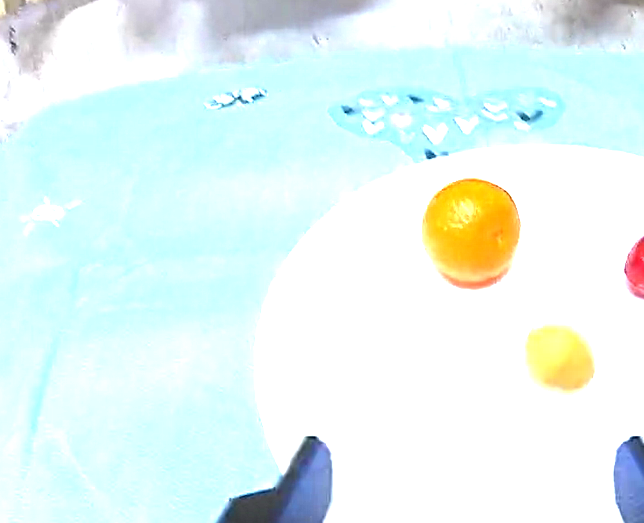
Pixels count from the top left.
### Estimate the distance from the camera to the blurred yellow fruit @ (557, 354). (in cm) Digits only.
17.6

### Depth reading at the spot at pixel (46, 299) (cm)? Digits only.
29.6

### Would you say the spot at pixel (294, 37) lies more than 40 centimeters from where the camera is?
yes

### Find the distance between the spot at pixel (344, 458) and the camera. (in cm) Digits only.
18.2

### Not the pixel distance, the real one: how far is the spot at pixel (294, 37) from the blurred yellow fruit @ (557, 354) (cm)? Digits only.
89.8

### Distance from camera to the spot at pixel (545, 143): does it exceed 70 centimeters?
no

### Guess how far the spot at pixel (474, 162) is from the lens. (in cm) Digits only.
28.1

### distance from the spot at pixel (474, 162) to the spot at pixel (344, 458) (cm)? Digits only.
17.2

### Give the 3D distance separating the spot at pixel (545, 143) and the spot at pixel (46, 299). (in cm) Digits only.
32.2

